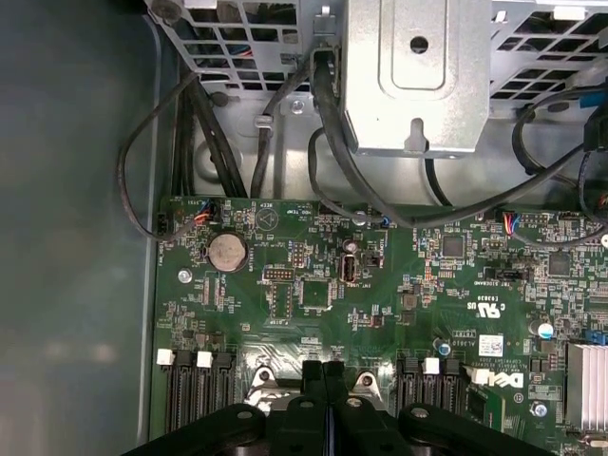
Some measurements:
How far off is point 443,310 from whoever took this picture?
A) 20.4 centimetres
B) 6.3 centimetres
C) 11.3 centimetres
=> A
From where the camera sits, does point 379,180 lie nearer than point 17,309?
A) Yes
B) No
=> B
Tell me whether point 537,49 is closer to the camera than point 578,332.
A) No
B) Yes
=> B
